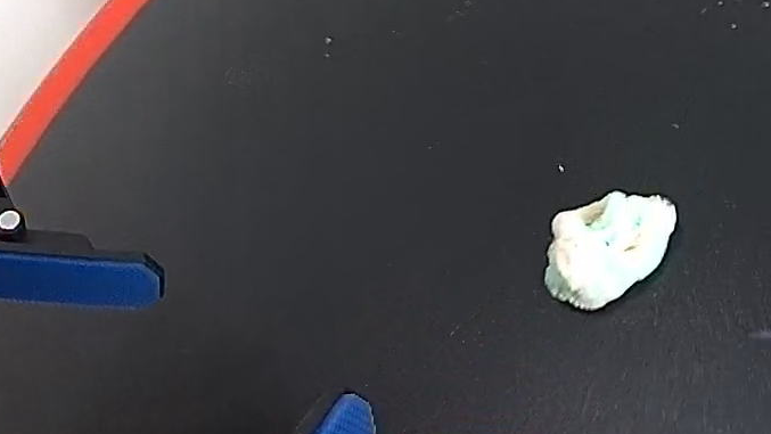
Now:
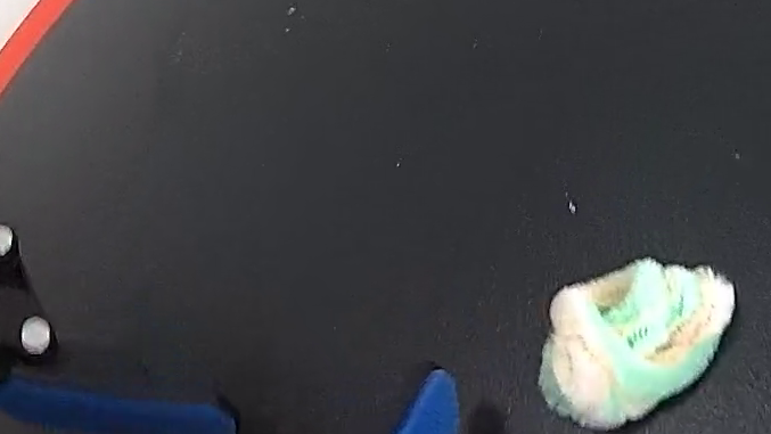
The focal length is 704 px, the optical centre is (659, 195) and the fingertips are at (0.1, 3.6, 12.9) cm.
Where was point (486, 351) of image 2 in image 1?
[503, 266]
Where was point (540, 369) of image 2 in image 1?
[546, 265]
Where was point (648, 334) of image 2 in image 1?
[619, 239]
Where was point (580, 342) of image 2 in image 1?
[574, 244]
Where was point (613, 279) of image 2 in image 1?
[593, 205]
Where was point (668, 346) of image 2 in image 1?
[633, 247]
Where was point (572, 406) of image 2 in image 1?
[569, 288]
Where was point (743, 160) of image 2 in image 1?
[681, 128]
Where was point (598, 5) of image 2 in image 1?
[572, 25]
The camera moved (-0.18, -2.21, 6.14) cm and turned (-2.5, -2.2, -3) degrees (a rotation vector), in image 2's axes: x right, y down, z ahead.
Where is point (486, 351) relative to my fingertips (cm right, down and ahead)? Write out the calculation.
Match in image 1: (503, 266)
Lens distortion: small
With the camera's turn undone = (503, 266) rotated by (2.5, 2.2, 3) degrees = (529, 227)
Parallax in y = 227 − 351 = -124 px
Pixels from centre = 227 − 195 = 32 px
Depth = (focal length × move down − pixels from centre × move ahead) ÷ parallax = (704 × (-2.21) − 32 × 6.14) ÷ (-124) = (-1555.84 − 196.48) ÷ (-124) = -1752.32 ÷ (-124) = 14.1 cm
Right of the camera ≈ -3.6 cm
Down from the camera ≈ 3.3 cm
Offset = (right, down, depth) − fingertips = (-3.6, 3.3, 14.1) − (0.1, 3.6, 12.9) = (-3.7, -0.3, 1.2) cm
Would closing now pinch that exact spot? maybe
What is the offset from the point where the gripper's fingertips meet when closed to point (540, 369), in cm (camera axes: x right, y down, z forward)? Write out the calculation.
Match in image 1: (546, 265)
Lens distortion: small
With the camera's turn undone = (546, 265) rotated by (2.5, 2.2, 3) degrees = (571, 229)
Parallax in y = 229 − 369 = -140 px
Pixels from centre = 229 − 195 = 34 px
Depth = (focal length × move down − pixels from centre × move ahead) ÷ parallax = (704 × (-2.21) − 34 × 6.14) ÷ (-140) = (-1555.84 − 208.76) ÷ (-140) = -1764.6 ÷ (-140) = 12.6 cm
Right of the camera = (x − centre x) × depth ÷ focal length = (540 − 659) × 12.6 ÷ 704 = -2.1 cm
Down from the camera = (y − centre y) × depth ÷ focal length = (369 − 195) × 12.6 ÷ 704 = 3.1 cm
Offset = (right, down, depth) − fingertips = (-2.1, 3.1, 12.6) − (0.1, 3.6, 12.9) = (-2.2, -0.5, -0.3) cm
Would closing now pinch that exact spot? maybe
